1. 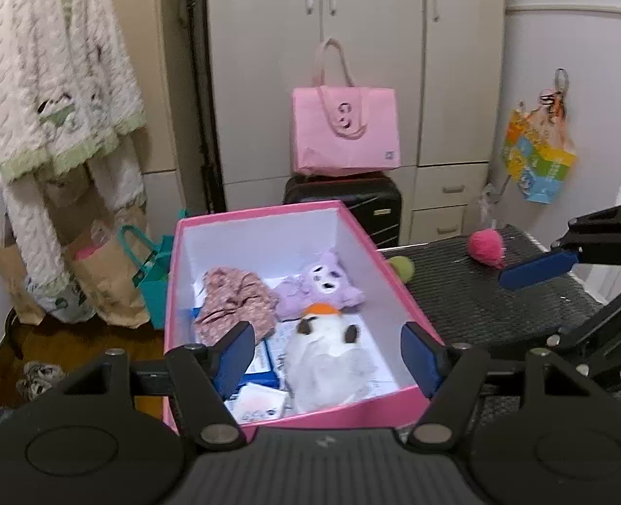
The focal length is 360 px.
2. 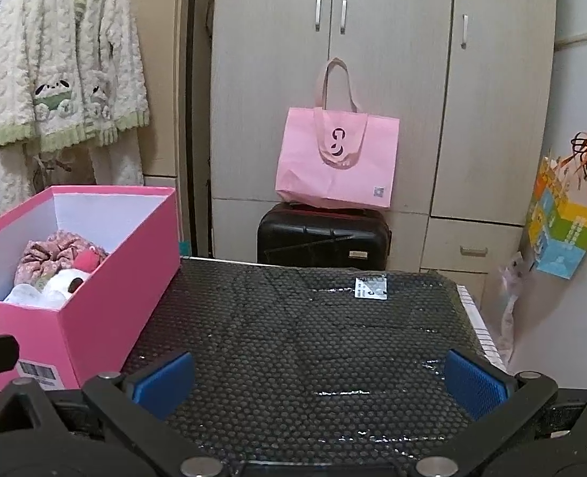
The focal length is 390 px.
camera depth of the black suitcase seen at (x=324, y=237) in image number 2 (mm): 1036
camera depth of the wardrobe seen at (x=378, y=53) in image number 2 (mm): 1039
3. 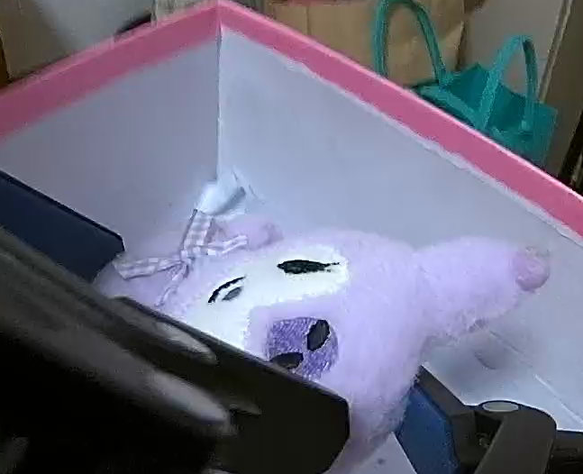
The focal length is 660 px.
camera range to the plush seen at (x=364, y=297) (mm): 134
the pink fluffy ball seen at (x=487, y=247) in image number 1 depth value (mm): 497
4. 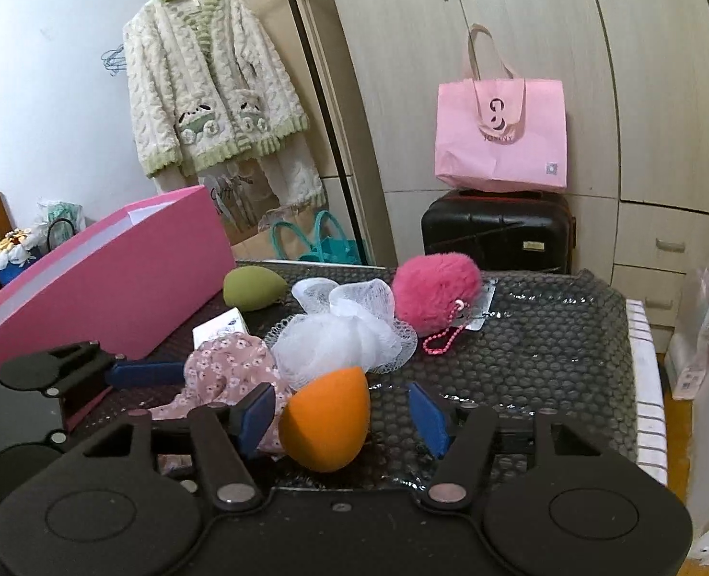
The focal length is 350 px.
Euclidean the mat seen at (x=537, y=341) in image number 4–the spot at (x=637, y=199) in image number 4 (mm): 818
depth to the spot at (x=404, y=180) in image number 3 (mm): 226
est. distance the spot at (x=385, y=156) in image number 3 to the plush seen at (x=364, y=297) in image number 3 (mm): 103
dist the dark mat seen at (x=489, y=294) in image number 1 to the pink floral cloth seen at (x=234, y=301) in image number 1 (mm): 339
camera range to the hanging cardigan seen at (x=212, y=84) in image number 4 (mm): 890
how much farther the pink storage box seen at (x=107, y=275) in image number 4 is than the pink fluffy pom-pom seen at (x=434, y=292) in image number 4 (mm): 34
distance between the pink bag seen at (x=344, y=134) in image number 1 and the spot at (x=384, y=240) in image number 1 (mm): 349
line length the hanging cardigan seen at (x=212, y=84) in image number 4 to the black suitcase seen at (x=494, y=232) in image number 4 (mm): 892
